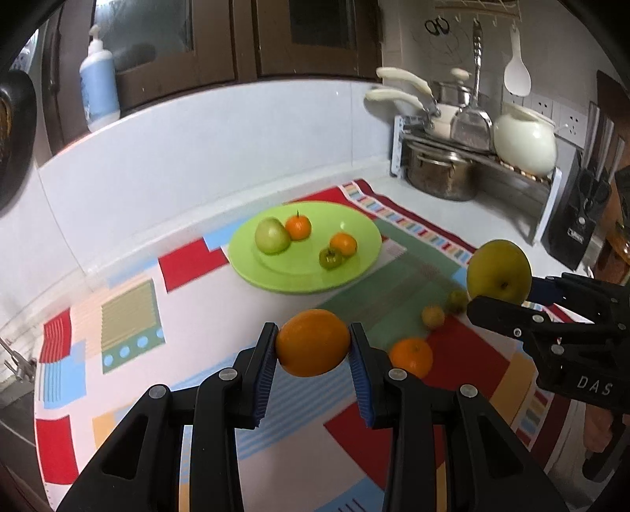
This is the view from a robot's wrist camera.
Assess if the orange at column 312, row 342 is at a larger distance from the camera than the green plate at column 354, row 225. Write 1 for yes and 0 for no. 0
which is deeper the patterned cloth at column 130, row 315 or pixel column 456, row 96 pixel column 456, row 96
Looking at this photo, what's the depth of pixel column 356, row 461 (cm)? 14.4cm
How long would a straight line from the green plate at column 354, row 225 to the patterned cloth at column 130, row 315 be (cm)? 36.9cm
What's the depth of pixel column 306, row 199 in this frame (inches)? 18.0in
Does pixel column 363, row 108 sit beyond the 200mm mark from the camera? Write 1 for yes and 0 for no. 1
